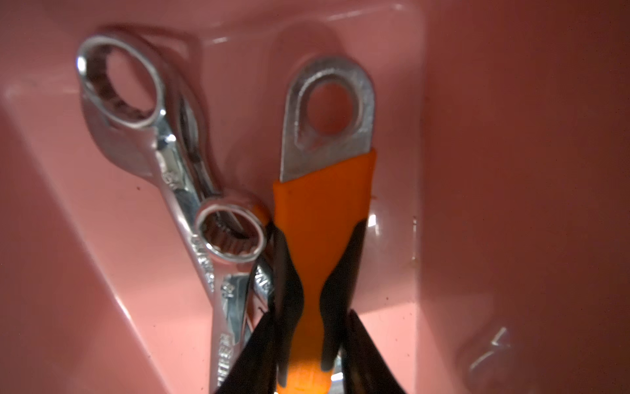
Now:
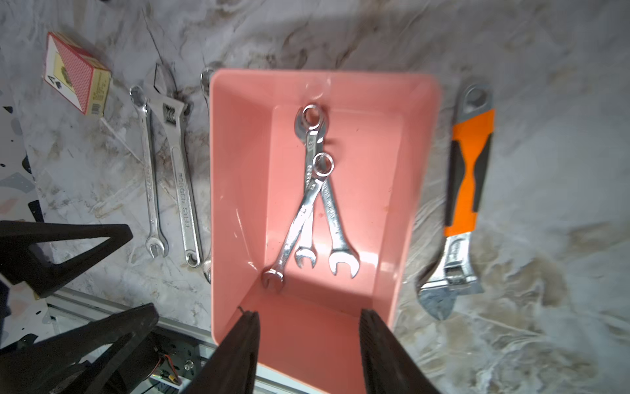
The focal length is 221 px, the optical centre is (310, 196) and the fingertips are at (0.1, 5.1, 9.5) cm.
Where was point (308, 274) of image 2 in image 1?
out of view
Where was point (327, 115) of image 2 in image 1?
[186, 69]
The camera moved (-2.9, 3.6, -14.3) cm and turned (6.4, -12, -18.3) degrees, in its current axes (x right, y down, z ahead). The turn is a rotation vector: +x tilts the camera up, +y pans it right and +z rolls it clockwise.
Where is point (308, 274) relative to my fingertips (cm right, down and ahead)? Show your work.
In image 1: out of view, so can't triangulate
Estimated depth ≈ 25.9 cm
Right of the camera ≈ -0.2 cm
Down from the camera ≈ 8.5 cm
From the fingertips = (right, down, depth) - fingertips = (-0.2, 8.5, 25.9) - (0.1, 5.1, 9.5) = (-0.3, 3.4, 16.4) cm
Between the fingers? no
